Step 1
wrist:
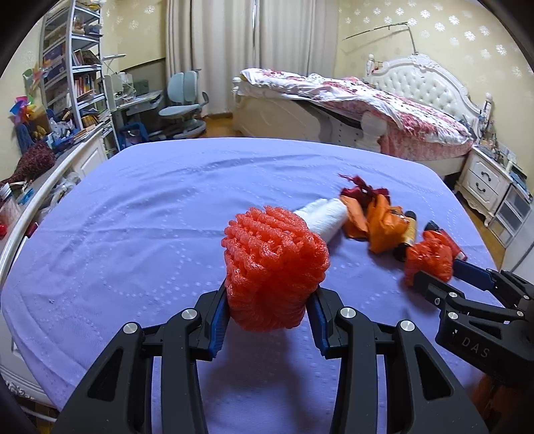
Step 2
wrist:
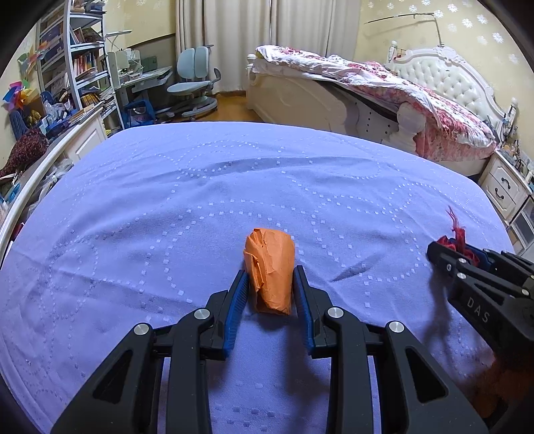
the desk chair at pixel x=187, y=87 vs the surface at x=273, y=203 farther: The desk chair at pixel x=187, y=87.
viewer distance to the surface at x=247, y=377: 0.09 m.
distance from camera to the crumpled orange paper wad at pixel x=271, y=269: 0.11 m.
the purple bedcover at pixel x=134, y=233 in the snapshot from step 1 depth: 0.20 m.
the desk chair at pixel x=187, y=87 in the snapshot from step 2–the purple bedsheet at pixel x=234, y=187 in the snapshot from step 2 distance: 2.02 m.
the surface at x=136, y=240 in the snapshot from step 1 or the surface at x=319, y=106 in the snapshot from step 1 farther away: The surface at x=319, y=106 in the snapshot from step 1.
